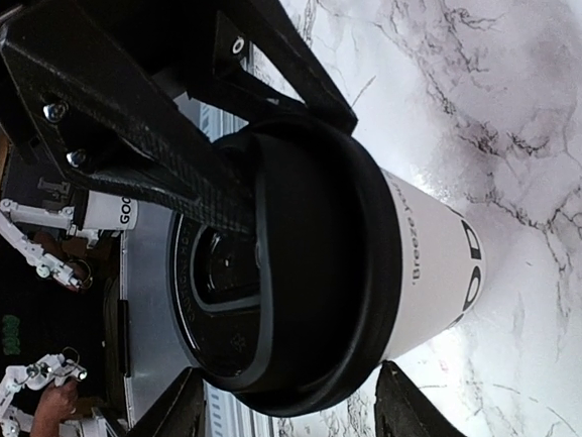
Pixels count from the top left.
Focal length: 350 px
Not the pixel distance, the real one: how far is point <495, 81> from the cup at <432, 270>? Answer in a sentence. From point <495, 81> to the cup at <432, 270> it is 122 millimetres.
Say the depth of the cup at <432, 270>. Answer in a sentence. The cup at <432, 270> has a depth from the camera of 91 millimetres.
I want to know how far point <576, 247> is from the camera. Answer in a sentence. From the viewpoint of this photo, point <576, 247> is 114 millimetres away.
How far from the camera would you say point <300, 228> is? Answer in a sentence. Measured from the camera, point <300, 228> is 68 millimetres away.
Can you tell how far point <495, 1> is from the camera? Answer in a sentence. The range from the camera to point <495, 1> is 146 millimetres.
